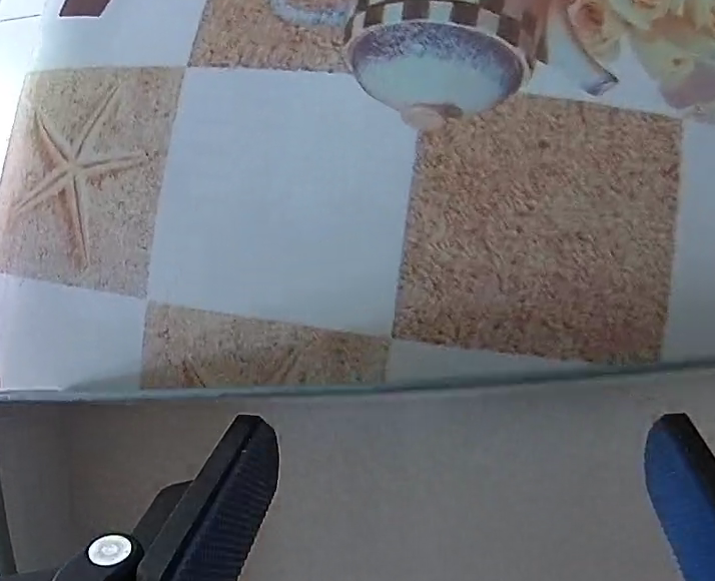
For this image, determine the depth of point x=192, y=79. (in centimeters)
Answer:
16.0 centimeters
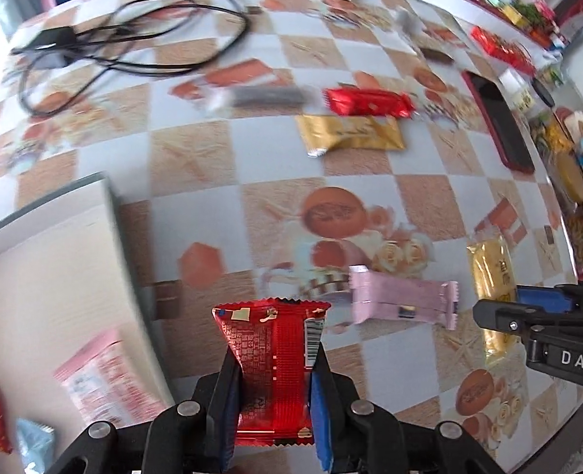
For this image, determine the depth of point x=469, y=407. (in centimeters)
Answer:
19.9 centimeters
